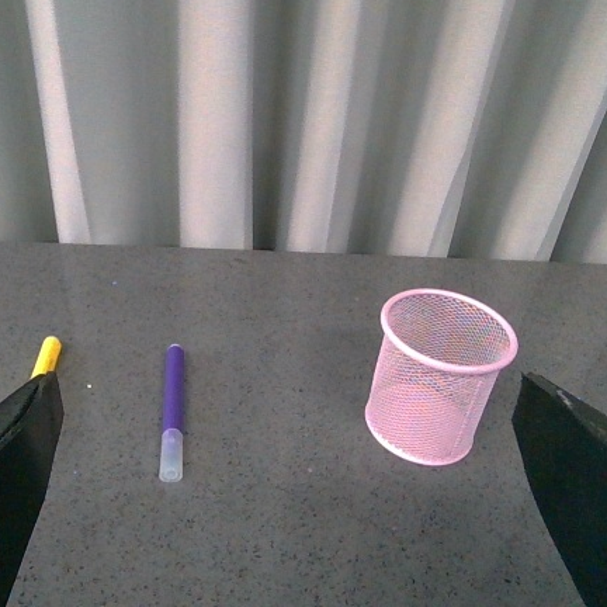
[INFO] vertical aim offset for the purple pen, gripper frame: 0.232 m down
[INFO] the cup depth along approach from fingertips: 0.195 m
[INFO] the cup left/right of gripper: right
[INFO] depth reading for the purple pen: 0.425 m
